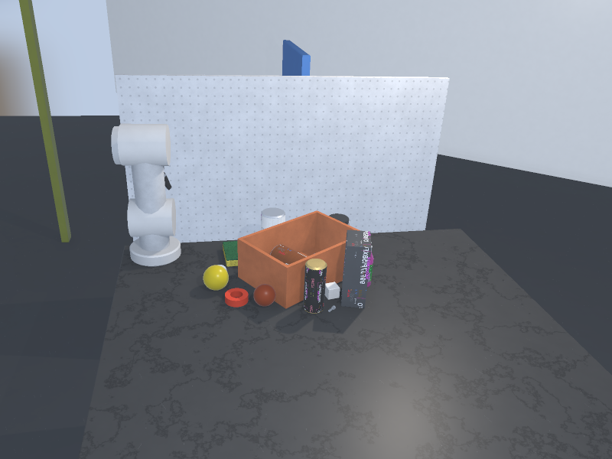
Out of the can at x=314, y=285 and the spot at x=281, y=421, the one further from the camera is the can at x=314, y=285.
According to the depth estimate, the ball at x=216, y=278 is 137 cm from the camera.
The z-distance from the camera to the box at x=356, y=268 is 132 cm.
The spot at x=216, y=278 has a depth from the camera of 137 cm.
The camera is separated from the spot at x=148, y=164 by 139 cm.
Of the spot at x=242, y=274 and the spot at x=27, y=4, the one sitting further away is the spot at x=27, y=4.
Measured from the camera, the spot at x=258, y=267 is 139 cm away.
